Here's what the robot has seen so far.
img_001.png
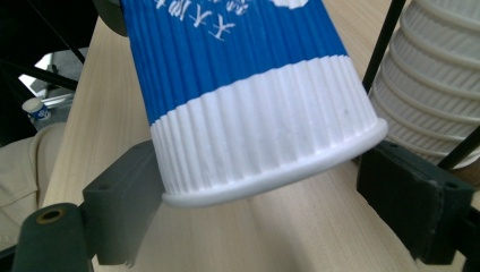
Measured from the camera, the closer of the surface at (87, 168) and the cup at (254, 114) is the cup at (254, 114).
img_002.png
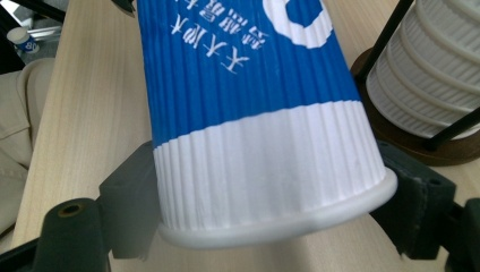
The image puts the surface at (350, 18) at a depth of 0.234 m.
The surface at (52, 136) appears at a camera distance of 0.179 m.
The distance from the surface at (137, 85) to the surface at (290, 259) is 0.169 m.
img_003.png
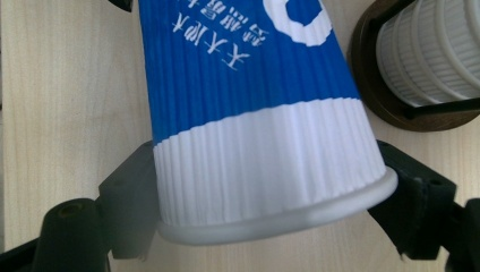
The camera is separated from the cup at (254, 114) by 0.048 m.
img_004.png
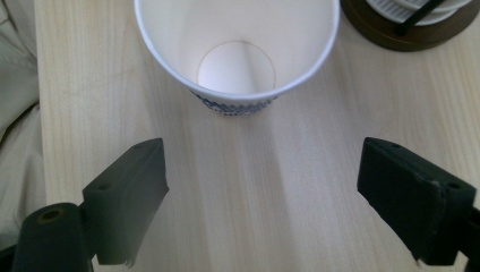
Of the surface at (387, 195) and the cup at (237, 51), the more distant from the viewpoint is the cup at (237, 51).
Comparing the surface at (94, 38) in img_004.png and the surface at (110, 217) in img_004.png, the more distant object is the surface at (94, 38) in img_004.png.
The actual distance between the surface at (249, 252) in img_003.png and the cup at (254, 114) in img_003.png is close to 0.144 m.
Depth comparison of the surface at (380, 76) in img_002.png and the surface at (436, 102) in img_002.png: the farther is the surface at (380, 76) in img_002.png.
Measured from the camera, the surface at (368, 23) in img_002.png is 0.230 m away.
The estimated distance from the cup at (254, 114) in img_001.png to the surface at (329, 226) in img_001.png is 0.130 m.
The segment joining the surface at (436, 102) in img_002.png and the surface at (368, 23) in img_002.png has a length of 0.131 m.
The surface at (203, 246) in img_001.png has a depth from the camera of 0.153 m.
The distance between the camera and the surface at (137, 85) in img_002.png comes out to 0.200 m.
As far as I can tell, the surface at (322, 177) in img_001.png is 0.176 m from the camera.
